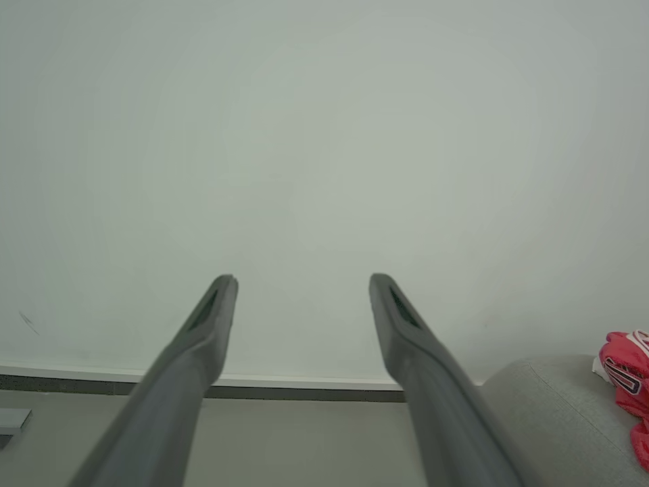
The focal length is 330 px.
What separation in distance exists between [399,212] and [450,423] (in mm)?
638

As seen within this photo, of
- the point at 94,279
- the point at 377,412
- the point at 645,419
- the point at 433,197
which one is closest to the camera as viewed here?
the point at 645,419

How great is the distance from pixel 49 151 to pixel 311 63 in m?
0.448

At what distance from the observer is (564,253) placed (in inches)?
32.37

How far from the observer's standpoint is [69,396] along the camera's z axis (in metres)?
0.619

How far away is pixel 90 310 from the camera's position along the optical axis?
58.7cm

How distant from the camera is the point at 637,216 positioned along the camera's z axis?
832mm

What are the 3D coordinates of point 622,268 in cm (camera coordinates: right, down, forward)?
(77.4, 6.6, 88.6)

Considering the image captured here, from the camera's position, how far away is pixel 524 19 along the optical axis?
0.607 meters

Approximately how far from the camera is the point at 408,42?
0.573m

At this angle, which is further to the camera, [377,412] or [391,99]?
[377,412]

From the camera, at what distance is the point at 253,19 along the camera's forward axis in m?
0.505

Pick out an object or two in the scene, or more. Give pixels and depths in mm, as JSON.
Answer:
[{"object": "bare wall", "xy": [295, 135], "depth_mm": 579}]

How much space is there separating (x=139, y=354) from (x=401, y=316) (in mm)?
724

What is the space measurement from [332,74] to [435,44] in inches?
7.36

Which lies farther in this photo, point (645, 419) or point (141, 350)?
point (141, 350)

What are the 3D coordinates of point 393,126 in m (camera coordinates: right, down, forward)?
(0.124, -0.211, 0.617)

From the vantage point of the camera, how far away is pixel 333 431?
734 millimetres
